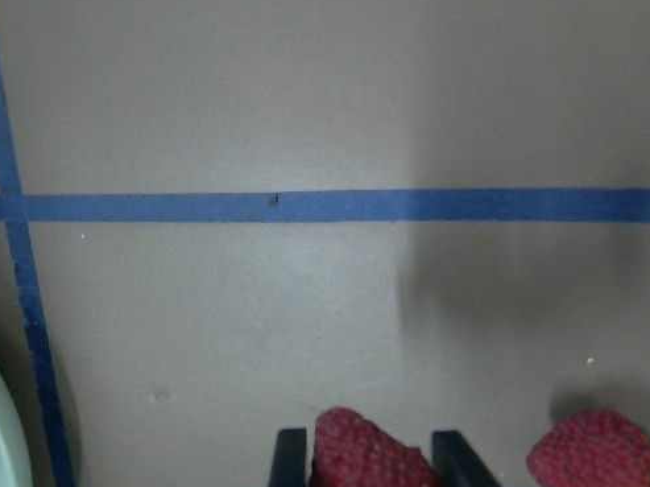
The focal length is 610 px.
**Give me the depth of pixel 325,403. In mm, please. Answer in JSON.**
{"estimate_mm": 211}

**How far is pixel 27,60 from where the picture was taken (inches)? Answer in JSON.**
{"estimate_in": 8.0}

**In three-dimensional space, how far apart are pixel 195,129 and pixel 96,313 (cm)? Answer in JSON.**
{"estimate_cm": 8.0}

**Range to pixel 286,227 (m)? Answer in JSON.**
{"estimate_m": 0.197}

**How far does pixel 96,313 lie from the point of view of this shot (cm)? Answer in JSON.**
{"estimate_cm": 22.4}

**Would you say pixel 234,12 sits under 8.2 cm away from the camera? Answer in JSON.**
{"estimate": false}

